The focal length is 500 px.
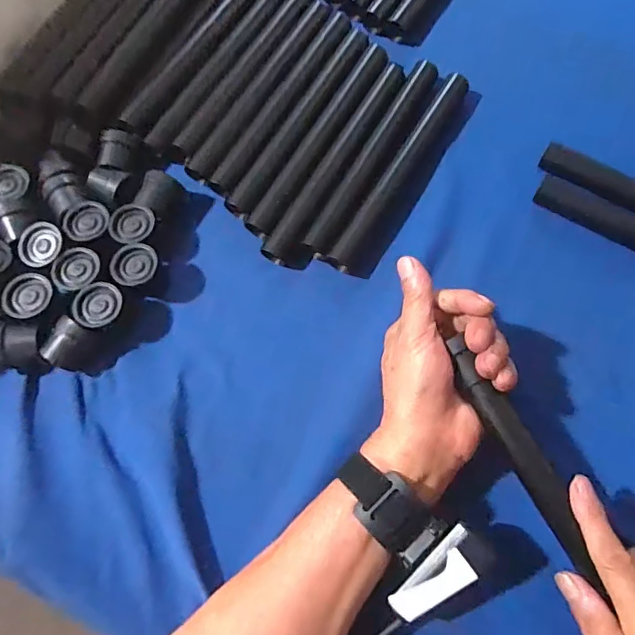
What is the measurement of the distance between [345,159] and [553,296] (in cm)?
21.6

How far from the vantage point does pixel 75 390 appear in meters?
0.408

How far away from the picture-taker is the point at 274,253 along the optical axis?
1.374 feet

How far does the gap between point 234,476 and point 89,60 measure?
38.9cm

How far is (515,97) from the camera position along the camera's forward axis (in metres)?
0.487

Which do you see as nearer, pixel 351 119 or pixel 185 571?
pixel 185 571

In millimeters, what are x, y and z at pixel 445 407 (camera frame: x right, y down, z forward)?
(83, 57, 316)

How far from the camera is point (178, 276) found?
43.5 cm

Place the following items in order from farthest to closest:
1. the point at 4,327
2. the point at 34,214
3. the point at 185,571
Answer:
the point at 34,214
the point at 4,327
the point at 185,571

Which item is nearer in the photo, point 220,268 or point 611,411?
point 611,411

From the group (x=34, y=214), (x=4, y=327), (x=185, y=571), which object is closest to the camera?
(x=185, y=571)

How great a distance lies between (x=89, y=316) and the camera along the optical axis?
398mm

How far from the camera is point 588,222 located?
40.5cm

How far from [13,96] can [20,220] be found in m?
0.117

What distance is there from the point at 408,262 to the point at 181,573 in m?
0.261

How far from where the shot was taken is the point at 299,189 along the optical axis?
43.3cm

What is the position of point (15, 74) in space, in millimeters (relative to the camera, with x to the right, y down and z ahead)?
(-264, -217, 466)

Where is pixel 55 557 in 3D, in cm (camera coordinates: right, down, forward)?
(-17.7, 16.3, 37.3)

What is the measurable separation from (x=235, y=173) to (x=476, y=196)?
0.215m

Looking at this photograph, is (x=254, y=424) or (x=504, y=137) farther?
(x=504, y=137)

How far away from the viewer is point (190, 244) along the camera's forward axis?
1.456ft

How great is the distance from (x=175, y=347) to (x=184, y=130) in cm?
19.9

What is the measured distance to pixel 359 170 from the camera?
435mm
